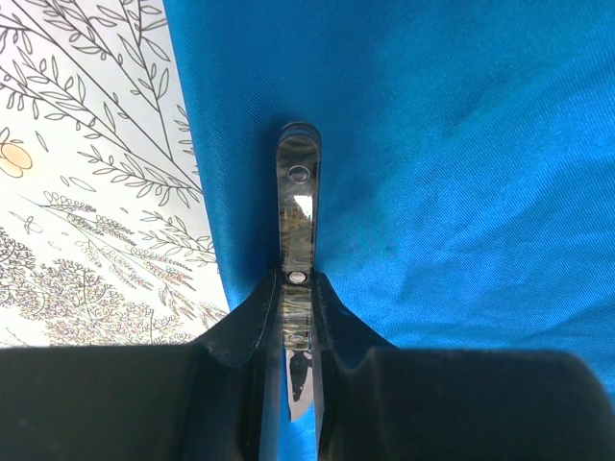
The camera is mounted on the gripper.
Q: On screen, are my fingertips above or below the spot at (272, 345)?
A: above
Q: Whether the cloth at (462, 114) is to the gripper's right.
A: yes
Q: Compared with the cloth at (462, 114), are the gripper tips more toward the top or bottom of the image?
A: bottom
